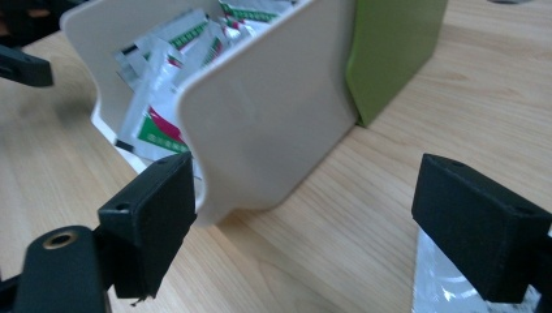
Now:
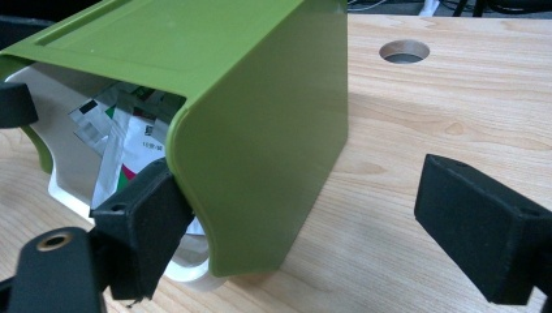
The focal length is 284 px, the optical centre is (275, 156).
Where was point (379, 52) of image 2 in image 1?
out of view
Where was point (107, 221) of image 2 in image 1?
on the gripper
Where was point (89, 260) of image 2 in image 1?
on the gripper
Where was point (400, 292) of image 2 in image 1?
[464, 151]
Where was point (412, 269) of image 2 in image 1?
[477, 140]
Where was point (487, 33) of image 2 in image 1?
out of view
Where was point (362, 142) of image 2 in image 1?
[449, 58]
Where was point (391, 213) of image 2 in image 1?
[466, 105]
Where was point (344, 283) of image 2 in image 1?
[417, 141]
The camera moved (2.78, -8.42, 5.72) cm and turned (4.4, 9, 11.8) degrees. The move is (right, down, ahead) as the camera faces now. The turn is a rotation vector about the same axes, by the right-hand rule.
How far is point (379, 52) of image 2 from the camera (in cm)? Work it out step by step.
Same point in image 1: out of view, so can't triangulate
Depth by eye ~ 31.3 cm
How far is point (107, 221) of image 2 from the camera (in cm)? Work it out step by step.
Same point in image 1: it moves with the camera, so can't triangulate
Depth by eye ~ 6.1 cm
